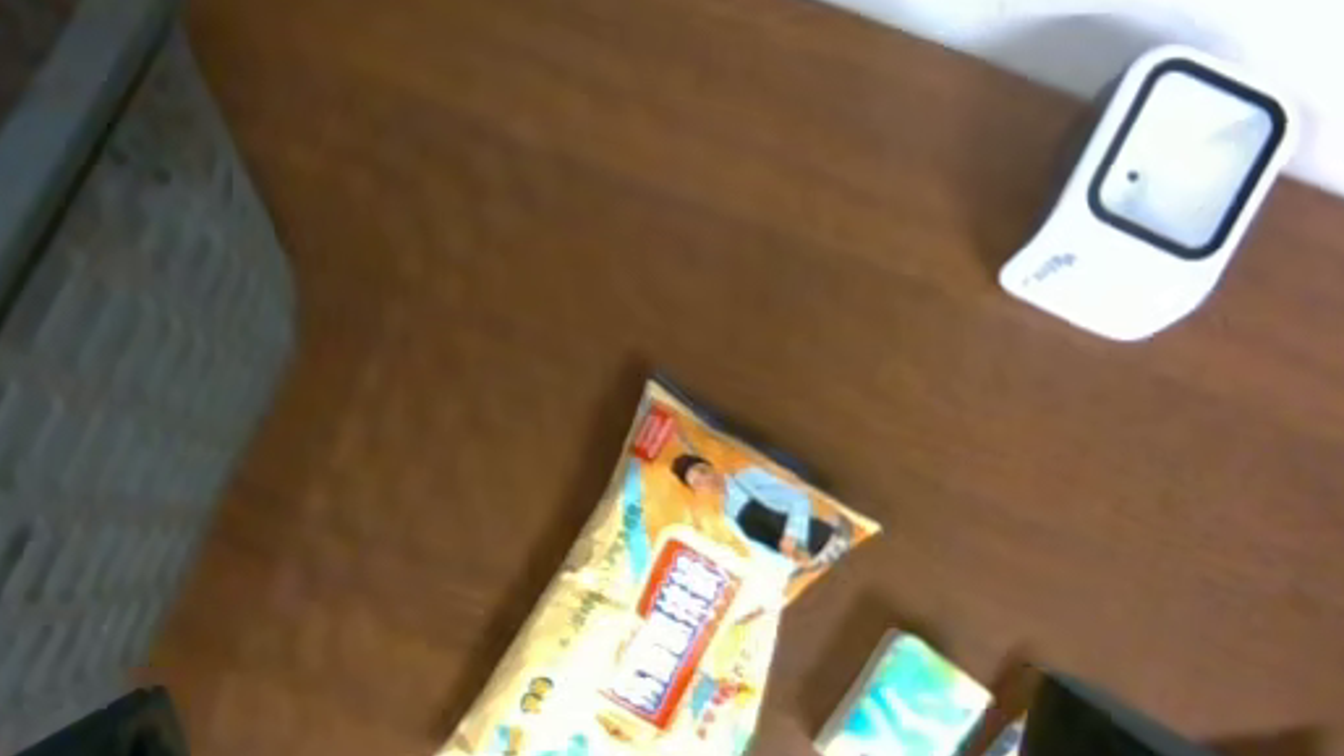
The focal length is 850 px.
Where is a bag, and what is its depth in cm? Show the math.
Location: (594, 749)
Opposite edges: (551, 586), (760, 705)
Size in pixels = √((760 - 551)² + (705 - 586)²) = 241 px
Actual size ≈ 11.5 cm
Depth = focal length · actual size / size in pixels = 850 · 11.5 / 241 = 40.6 cm
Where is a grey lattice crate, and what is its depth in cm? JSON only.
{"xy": [24, 532], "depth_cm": 24.8}
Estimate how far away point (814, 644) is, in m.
0.44
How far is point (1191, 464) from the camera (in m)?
0.48
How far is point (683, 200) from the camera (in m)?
0.48
